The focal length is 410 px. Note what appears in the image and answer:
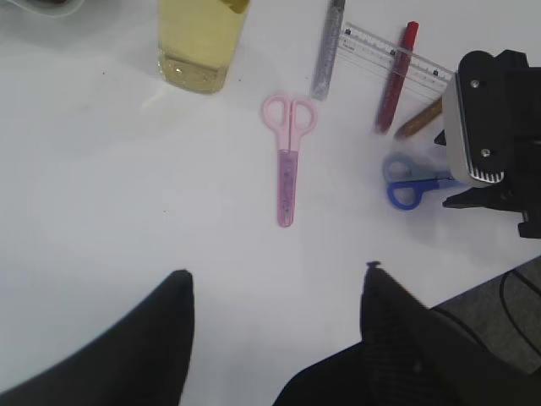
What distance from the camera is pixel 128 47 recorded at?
36.1cm

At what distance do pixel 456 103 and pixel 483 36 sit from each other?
0.871 feet

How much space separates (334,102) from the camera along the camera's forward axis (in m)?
0.403

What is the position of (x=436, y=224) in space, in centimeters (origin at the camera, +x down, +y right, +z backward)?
(3.4, 16.1, -40.5)

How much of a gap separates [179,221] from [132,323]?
25.8 centimetres

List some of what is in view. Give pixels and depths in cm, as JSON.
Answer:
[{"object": "pink scissors", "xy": [287, 152], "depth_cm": 37.9}, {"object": "yellow bottle", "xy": [199, 43], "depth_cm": 29.5}]

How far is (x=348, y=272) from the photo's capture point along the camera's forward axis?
0.372 meters

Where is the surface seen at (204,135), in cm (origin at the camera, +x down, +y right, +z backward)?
(-4.7, -5.8, -36.3)

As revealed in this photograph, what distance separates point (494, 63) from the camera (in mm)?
269

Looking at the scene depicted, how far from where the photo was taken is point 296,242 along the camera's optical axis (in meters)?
0.364

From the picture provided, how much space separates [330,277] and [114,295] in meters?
0.178

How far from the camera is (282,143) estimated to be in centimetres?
38.0

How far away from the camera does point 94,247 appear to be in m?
0.321

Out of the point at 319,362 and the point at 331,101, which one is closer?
the point at 319,362

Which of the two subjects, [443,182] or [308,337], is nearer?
[308,337]

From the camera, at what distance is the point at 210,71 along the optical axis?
0.335 m

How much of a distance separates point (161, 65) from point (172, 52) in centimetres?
3.7

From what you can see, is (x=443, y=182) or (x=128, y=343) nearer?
(x=128, y=343)
